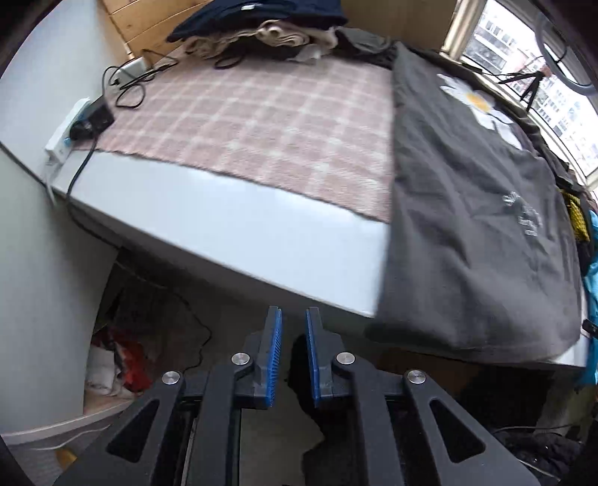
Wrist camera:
Calculate the distance from pixel [182, 249] to pixel [472, 263]. [centimeters] Answer in a sentence.

In the real scene, pixel [182, 249] and pixel [472, 263] are separated by 27.7 cm, point to point.

How far is pixel [364, 69] from pixel [264, 194], in centimeters? Answer in a sentence.

distance from pixel [364, 69] to pixel [264, 194] is roughly 29.2 cm

Give me the direct distance from pixel [246, 256] to pixel [414, 280]. [centimeters] Answer in a sentence.

The segment joining pixel [246, 256] and pixel [414, 280] has a length of 14.2 cm.

Where along the depth axis is pixel [414, 280], counting from the camera, in centimeters? Answer in a sentence.

Pixel [414, 280] has a depth from the camera of 17.5 cm.

